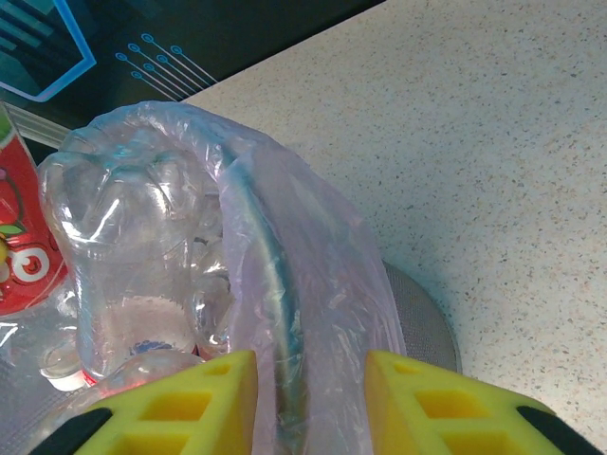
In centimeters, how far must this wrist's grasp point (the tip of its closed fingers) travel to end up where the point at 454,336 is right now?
27.7

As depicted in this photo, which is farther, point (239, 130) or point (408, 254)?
point (408, 254)

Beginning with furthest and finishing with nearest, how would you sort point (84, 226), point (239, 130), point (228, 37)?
point (228, 37), point (84, 226), point (239, 130)

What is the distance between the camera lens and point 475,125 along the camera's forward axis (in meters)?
0.364

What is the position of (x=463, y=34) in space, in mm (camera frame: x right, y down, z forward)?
(170, -212, 396)

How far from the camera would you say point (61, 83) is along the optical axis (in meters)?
0.673

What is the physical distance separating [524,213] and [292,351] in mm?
303

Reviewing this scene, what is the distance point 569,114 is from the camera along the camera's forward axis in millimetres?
319

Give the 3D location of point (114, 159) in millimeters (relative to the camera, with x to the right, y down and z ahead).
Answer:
(-86, -32, 166)

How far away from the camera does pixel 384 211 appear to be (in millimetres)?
399

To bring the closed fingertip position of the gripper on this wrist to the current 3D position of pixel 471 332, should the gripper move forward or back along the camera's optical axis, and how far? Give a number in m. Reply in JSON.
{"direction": "forward", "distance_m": 0.229}

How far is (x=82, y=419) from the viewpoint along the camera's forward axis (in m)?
0.060

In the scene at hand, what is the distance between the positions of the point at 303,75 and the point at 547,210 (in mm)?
358

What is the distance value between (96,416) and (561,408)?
0.327m

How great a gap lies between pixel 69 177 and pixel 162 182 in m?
0.039

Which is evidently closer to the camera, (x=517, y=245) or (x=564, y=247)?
(x=564, y=247)

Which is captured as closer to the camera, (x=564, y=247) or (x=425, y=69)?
(x=564, y=247)

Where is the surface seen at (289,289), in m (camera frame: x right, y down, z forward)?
(-0.004, 0.015, 0.099)

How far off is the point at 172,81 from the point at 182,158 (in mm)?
573

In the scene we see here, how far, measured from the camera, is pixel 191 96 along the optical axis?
683mm

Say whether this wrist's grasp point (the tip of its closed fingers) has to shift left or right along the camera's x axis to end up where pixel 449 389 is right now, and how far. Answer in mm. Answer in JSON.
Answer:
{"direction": "right", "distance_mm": 26}

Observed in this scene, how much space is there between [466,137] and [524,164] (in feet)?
0.202

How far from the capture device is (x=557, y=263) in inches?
11.74

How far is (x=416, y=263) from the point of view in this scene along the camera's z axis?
365mm

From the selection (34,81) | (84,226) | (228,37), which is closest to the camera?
(84,226)

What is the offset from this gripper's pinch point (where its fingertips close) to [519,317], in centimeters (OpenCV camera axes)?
(17.6, 3.6, 21.1)

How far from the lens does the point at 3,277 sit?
6.63 inches
